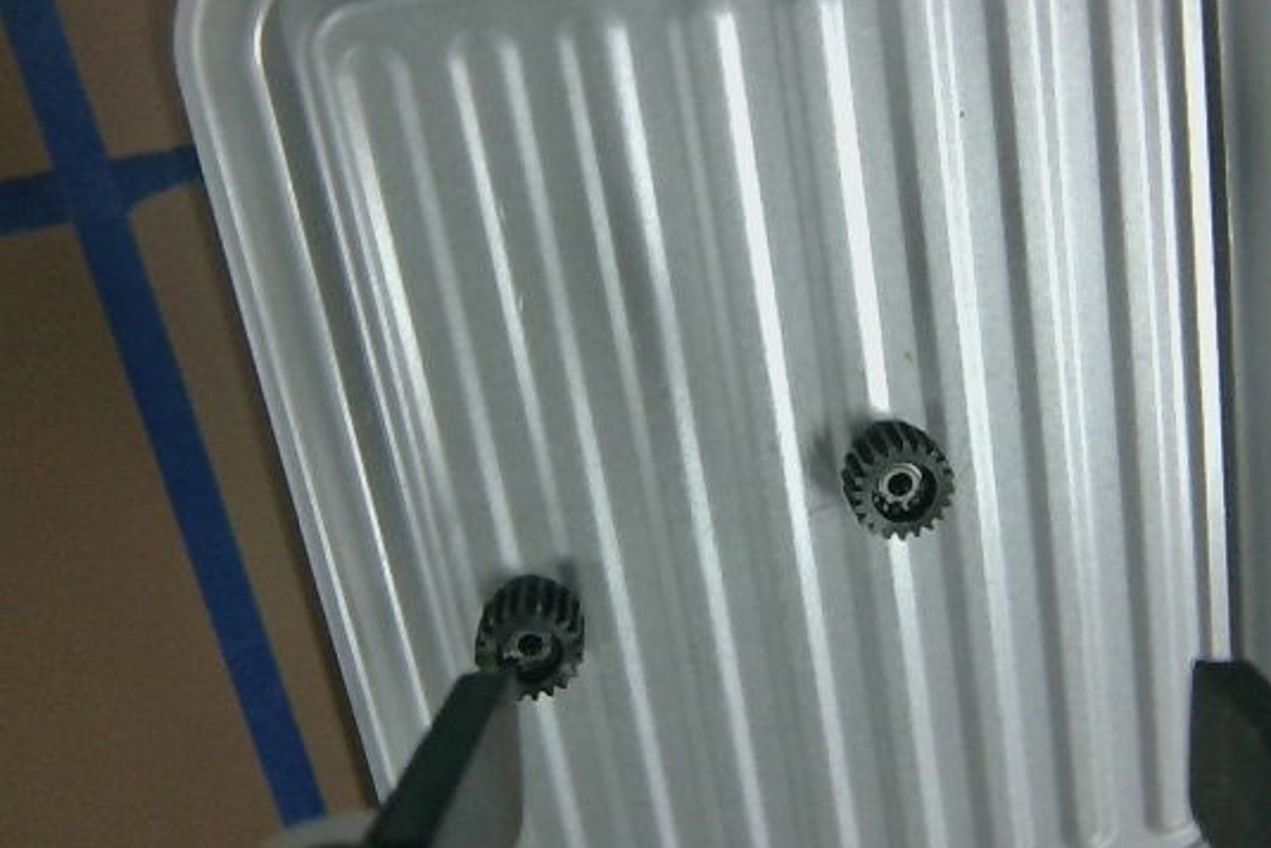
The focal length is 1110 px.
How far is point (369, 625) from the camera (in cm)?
22.7
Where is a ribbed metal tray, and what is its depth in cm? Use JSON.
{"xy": [642, 162], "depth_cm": 21.2}
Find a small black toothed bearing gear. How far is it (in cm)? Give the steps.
Pixel: (530, 635)
Edge pixels: (483, 612), (578, 659)
Apparent size = √((578 − 483)² + (659 − 612)²) = 106 px
True size ≈ 2.2 cm
Distance from the camera = focal length × true size / apparent size = 1110 × 2.2 / 106 = 23.0 cm
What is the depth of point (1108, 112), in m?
0.218
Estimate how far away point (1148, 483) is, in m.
0.239
